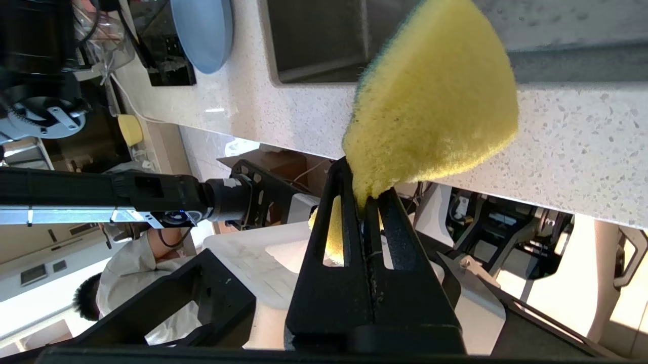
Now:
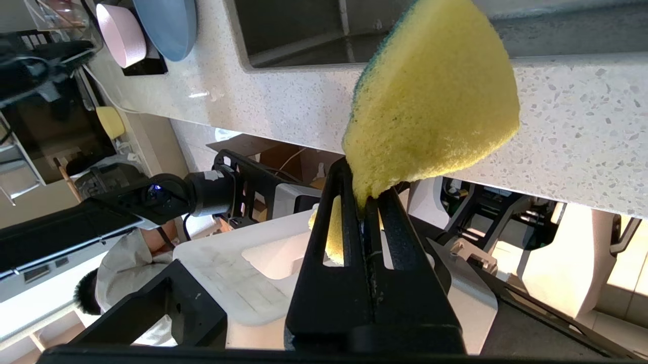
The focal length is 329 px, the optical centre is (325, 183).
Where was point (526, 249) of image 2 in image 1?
[529, 279]
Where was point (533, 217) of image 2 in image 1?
[537, 247]
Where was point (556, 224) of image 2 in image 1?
[559, 255]
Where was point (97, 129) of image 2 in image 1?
[116, 135]
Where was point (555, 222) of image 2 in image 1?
[558, 253]
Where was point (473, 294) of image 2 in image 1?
[481, 304]
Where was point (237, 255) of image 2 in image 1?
[261, 250]
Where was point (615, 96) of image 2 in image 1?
[617, 117]
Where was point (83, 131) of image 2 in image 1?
[103, 137]
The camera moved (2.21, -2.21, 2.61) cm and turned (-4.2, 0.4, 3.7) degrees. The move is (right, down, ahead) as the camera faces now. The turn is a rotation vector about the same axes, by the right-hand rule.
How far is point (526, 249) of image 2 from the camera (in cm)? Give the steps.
Same point in image 1: (529, 279)
Lens distortion: small
Corrected for the turn = (529, 279) rotated by (4.2, -0.4, -3.7) degrees = (527, 240)
Parallax in y = 240 - 249 = -9 px, too small to triangulate
Estimated depth: about 102.4 cm
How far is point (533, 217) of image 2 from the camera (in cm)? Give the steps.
Same point in image 1: (537, 247)
Lens distortion: small
Corrected for the turn = (537, 247) rotated by (4.2, -0.4, -3.7) degrees = (535, 209)
Parallax in y = 209 - 217 = -8 px, too small to triangulate
Estimated depth: about 99.1 cm
